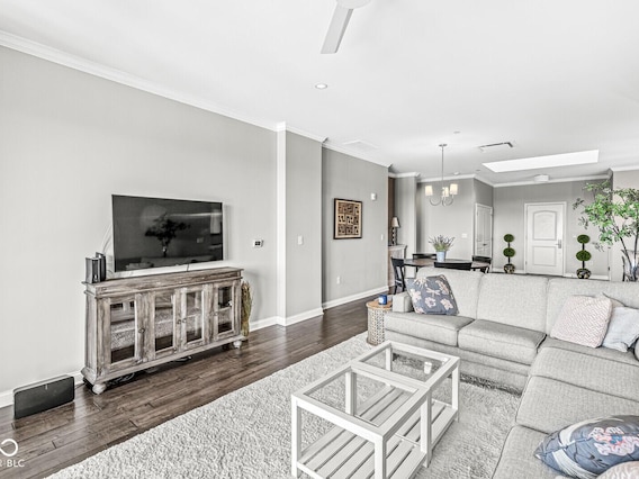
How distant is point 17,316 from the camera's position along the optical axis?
98.7 inches

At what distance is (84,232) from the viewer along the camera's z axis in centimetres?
283

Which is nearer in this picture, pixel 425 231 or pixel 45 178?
pixel 45 178

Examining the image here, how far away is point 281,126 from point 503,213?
7.79 metres

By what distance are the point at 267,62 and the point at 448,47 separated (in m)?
1.44

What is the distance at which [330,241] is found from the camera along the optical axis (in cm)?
551

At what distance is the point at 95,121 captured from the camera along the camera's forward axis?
2.89 metres

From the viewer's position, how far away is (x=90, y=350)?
8.60ft

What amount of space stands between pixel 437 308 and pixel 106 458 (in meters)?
2.68

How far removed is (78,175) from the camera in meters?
2.79

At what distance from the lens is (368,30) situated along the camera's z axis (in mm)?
2394

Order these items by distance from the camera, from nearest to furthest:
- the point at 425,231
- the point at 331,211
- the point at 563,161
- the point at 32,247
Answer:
1. the point at 32,247
2. the point at 331,211
3. the point at 563,161
4. the point at 425,231

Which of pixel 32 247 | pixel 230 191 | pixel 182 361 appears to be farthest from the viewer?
pixel 230 191

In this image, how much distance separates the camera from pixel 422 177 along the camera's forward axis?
8713 millimetres

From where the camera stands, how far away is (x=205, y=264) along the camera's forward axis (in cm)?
369

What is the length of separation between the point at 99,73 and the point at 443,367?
11.6 ft

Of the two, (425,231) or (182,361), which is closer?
(182,361)

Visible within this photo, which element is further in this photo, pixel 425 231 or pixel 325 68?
pixel 425 231

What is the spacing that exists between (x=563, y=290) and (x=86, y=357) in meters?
3.88

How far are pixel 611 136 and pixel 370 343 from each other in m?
4.71

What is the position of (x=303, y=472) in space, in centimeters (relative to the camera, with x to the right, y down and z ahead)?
(-8, 120, 175)

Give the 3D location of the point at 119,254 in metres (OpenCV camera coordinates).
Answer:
(-1.71, 0.13, 2.92)

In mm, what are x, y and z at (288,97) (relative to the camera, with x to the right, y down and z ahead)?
(-326, -1492, 3581)
